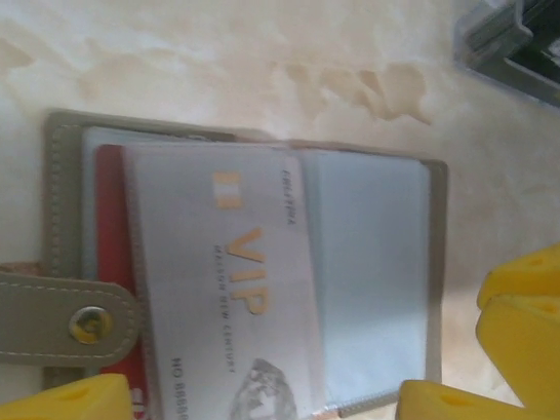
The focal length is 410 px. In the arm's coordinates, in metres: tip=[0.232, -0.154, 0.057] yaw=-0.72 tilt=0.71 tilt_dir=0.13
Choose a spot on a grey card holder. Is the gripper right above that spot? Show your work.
Grey card holder: pixel (63, 216)
Going straight down, the gripper lands at: (212, 368)
Offset right in the image ≈ -0.042 m
Offset up in the image ≈ 0.045 m
Image right, in the arm's axes = (cos(yaw), sin(yaw)) = (cos(-0.72), sin(-0.72)) = (0.752, -0.659)
Image up, in the arm's axes = (-sin(yaw), cos(yaw)) = (0.659, 0.752)
Move = offset right × image right + offset up × image up = -0.042 × (0.752, -0.659) + 0.045 × (0.659, 0.752) = (-0.002, 0.062) m
Goal = tip + move = (0.232, -0.154) + (-0.002, 0.062) = (0.230, -0.092) m
Distance to move = √((-0.002)² + 0.062²) = 0.062 m
Lined up (within 0.02 m)? 0.062 ≥ 0.02, so no
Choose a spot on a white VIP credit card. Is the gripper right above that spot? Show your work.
White VIP credit card: pixel (228, 308)
Going straight down, the gripper lands at: (212, 368)
Offset right in the image ≈ 0.005 m
Offset up in the image ≈ 0.017 m
Image right, in the arm's axes = (cos(yaw), sin(yaw)) = (cos(-0.72), sin(-0.72)) = (0.752, -0.659)
Image up, in the arm's axes = (-sin(yaw), cos(yaw)) = (0.659, 0.752)
Move = offset right × image right + offset up × image up = 0.005 × (0.752, -0.659) + 0.017 × (0.659, 0.752) = (0.015, 0.009) m
Goal = tip + move = (0.232, -0.154) + (0.015, 0.009) = (0.247, -0.145) m
Distance to move = √(0.015² + 0.009²) = 0.017 m
Lined up (within 0.02 m)? 0.017 < 0.02, so yes
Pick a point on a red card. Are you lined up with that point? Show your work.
Red card: pixel (113, 236)
Going straight down, the gripper lands at: (212, 368)
Offset right in the image ≈ -0.029 m
Offset up in the image ≈ 0.039 m
Image right, in the arm's axes = (cos(yaw), sin(yaw)) = (cos(-0.72), sin(-0.72)) = (0.752, -0.659)
Image up, in the arm's axes = (-sin(yaw), cos(yaw)) = (0.659, 0.752)
Move = offset right × image right + offset up × image up = -0.029 × (0.752, -0.659) + 0.039 × (0.659, 0.752) = (0.004, 0.048) m
Goal = tip + move = (0.232, -0.154) + (0.004, 0.048) = (0.236, -0.106) m
Distance to move = √(0.004² + 0.048²) = 0.048 m
Lined up (within 0.02 m)? 0.048 ≥ 0.02, so no
